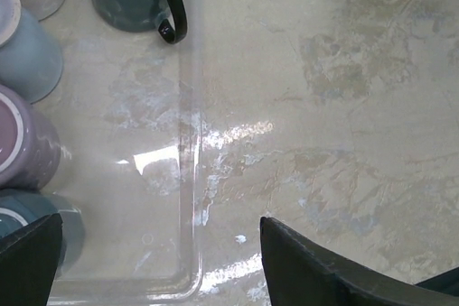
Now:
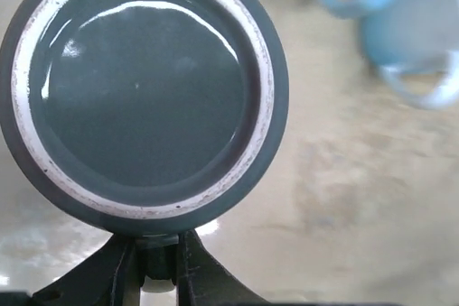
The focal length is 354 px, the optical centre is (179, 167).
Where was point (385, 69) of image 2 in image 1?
out of view
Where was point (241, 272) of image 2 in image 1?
[271, 132]
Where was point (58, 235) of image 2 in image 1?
[138, 107]
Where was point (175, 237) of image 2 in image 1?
on the gripper
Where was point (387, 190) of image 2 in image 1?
[390, 67]
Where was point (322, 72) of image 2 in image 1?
out of view
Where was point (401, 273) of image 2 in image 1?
[426, 137]
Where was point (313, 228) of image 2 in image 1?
[326, 99]
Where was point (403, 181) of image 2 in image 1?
[405, 60]
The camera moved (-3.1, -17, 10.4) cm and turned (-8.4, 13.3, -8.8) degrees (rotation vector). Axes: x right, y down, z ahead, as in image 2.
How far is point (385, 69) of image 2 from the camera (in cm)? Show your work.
Same point in image 1: out of view, so can't triangulate
Depth by eye ≈ 30.1 cm
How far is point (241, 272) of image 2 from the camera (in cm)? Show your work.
Same point in image 1: (271, 132)
Lens distortion: small
With the camera's turn undone = (271, 132) rotated by (8.4, -13.3, 8.8) degrees = (196, 89)
Shift in y = 89 - 272 = -183 px
Pixels from centre = 89 - 167 = -78 px
Depth = (focal length × move down - pixels from centre × move ahead) / shift = (354 × (-17) - (-78) × 10.4) / (-183) = (-6018 - (-811.2)) / (-183) = -5206.8 / (-183) = 28.5 cm
